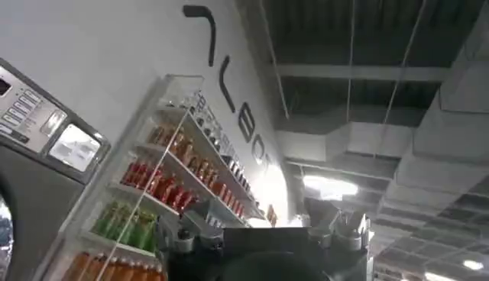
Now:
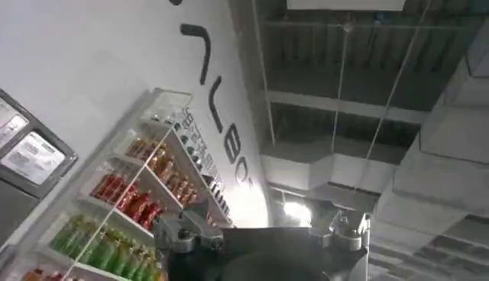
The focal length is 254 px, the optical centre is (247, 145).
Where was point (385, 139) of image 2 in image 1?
[402, 102]
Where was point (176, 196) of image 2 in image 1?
[199, 177]
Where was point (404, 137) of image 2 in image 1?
[422, 97]
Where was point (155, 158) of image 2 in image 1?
[175, 143]
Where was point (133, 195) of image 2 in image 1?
[159, 179]
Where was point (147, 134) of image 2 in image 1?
[165, 121]
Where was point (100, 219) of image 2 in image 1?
[132, 204]
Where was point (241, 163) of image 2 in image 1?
[257, 141]
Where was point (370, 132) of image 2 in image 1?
[385, 96]
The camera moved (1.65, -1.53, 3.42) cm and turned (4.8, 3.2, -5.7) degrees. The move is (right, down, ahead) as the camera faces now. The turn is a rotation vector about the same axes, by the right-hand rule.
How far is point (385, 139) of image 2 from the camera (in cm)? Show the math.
In image 1: (402, 102)
Lens distortion: small
Corrected for the turn = (402, 102) rotated by (-4.8, -3.2, 5.7) degrees = (384, 139)
Parallax in x = 384 - 385 = -1 px, too small to triangulate
Depth by eye ≈ 455.7 cm
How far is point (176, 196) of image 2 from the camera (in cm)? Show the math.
In image 1: (199, 177)
Lens distortion: small
Corrected for the turn = (199, 177) rotated by (-4.8, -3.2, 5.7) degrees = (179, 194)
Parallax in x = 179 - 176 = 3 px, too small to triangulate
Depth by eye ≈ 214.9 cm
